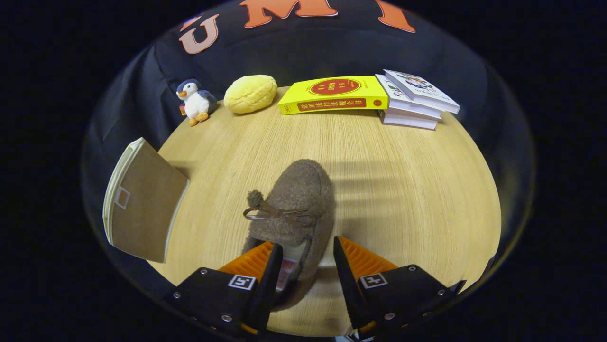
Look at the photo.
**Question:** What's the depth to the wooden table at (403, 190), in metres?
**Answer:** 0.207 metres.

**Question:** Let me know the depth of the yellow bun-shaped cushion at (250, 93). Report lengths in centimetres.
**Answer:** 34.2 centimetres.

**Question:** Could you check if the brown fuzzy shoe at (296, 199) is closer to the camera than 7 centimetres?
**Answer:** No.

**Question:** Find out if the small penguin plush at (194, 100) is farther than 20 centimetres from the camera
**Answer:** Yes.

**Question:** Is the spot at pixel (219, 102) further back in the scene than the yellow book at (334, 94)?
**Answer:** Yes.

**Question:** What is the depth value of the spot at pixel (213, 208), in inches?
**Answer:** 9.8 inches.

